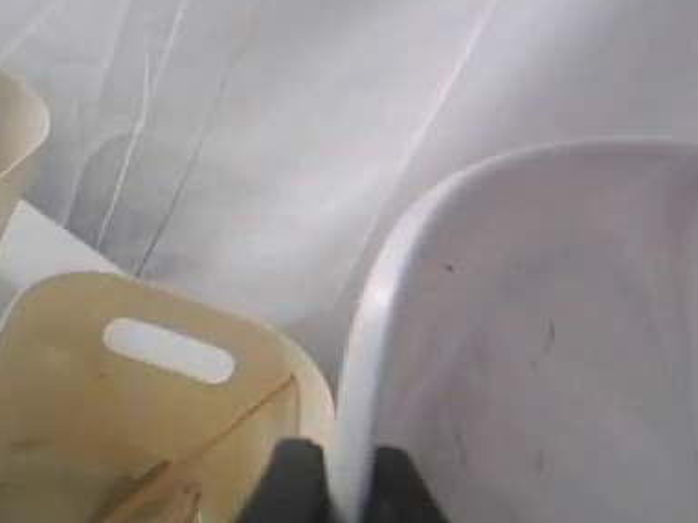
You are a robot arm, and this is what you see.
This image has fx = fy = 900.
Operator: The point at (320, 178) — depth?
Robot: 723 millimetres
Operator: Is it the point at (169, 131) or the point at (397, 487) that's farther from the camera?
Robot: The point at (169, 131)
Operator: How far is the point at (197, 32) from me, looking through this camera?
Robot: 723 millimetres
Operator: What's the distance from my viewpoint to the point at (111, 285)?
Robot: 500 millimetres
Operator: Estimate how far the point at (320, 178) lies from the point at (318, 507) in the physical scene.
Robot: 633 millimetres
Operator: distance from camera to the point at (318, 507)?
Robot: 98 millimetres
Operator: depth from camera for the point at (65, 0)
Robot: 761 millimetres
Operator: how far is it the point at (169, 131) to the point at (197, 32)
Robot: 91 millimetres
